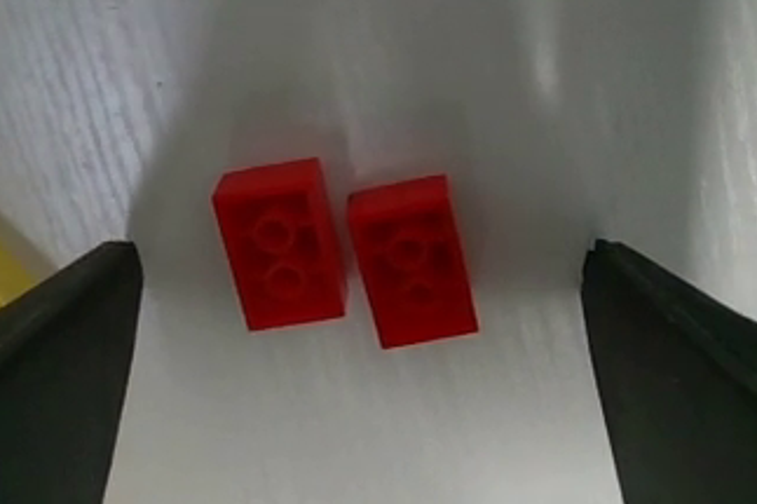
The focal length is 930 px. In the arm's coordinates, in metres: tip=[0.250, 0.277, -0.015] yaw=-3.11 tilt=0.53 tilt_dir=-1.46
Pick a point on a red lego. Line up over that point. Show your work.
Red lego: at (401, 226)
Where the gripper would land: (358, 264)
Gap right in the image ≈ 0.007 m
Gap up in the image ≈ 0.009 m
Image right, in the arm's axes = (cos(yaw), sin(yaw)) = (cos(-3.11), sin(-3.11)) = (-1.000, -0.032)
Image up, in the arm's axes = (-sin(yaw), cos(yaw)) = (0.032, -1.000)
Move = gap right × image right + gap up × image up = 0.007 × (-1.000, -0.032) + 0.009 × (0.032, -1.000) = (-0.007, -0.009) m
Goal = tip + move = (0.250, 0.277) + (-0.007, -0.009) = (0.243, 0.268) m
Distance to move = √((-0.007)² + (-0.009)²) = 0.011 m
Lined up before the move (within 0.02 m)? 0.011 < 0.02, so yes
